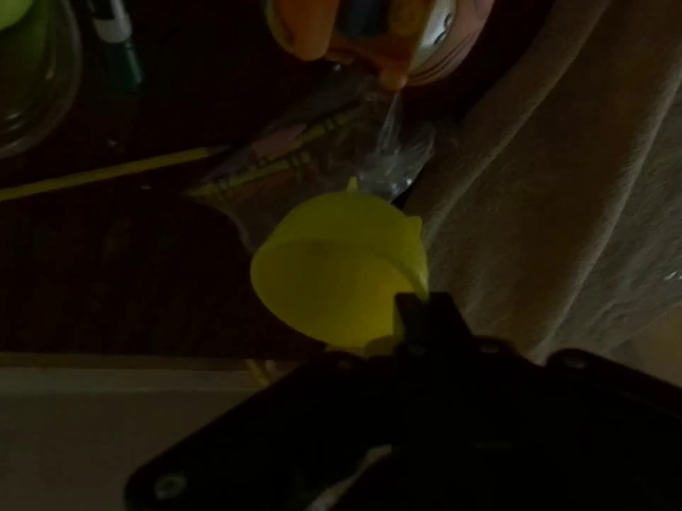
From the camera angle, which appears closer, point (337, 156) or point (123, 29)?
point (123, 29)

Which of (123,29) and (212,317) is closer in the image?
(123,29)

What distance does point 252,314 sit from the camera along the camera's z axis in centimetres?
48.9

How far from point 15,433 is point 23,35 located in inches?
60.12

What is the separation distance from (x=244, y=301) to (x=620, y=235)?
1.301 ft

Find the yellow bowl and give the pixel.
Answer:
(337, 273)

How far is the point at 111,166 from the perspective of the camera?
32.7 cm

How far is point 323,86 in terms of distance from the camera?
32.7 centimetres

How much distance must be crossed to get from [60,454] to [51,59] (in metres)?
1.497

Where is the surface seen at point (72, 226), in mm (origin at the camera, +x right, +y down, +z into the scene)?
(-184, -20, 354)

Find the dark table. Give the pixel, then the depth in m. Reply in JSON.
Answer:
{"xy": [123, 284], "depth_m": 0.412}

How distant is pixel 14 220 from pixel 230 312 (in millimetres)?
195

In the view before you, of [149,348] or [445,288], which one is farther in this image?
[445,288]

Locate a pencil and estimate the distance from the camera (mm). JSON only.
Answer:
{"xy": [87, 177], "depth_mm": 329}

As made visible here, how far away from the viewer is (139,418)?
5.238ft

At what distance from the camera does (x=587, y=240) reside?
0.504 metres

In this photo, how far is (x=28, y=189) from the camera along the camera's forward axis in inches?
12.71

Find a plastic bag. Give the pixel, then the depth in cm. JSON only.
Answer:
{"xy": [329, 152], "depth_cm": 34.8}

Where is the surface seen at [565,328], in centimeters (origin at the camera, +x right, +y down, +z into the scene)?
(29.6, 9.7, 69.4)

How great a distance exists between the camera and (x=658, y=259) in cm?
61.5

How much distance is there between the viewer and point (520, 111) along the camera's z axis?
0.363 m
